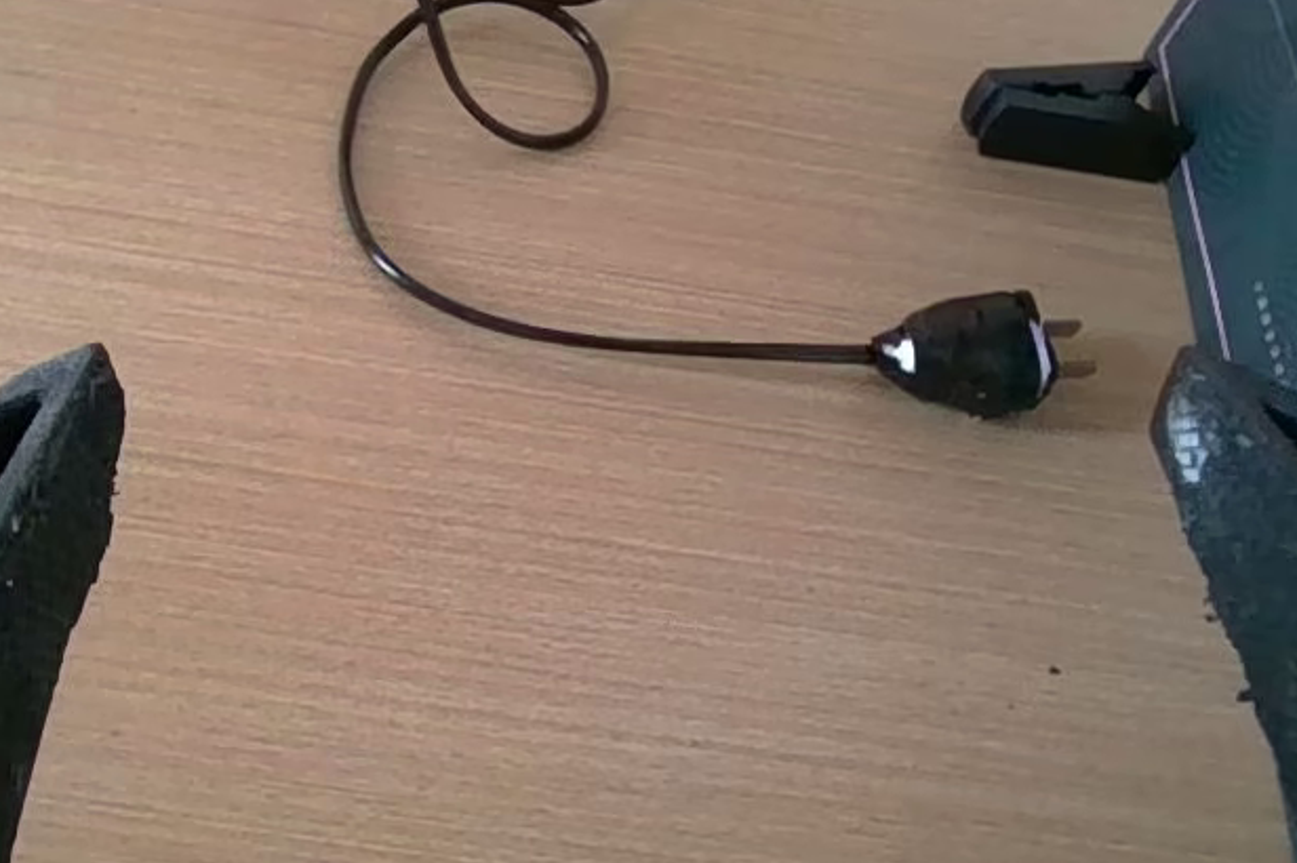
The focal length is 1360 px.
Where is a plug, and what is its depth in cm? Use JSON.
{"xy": [973, 360], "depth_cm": 36.5}
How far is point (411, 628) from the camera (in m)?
0.317
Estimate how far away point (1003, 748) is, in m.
0.319
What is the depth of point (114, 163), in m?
0.381
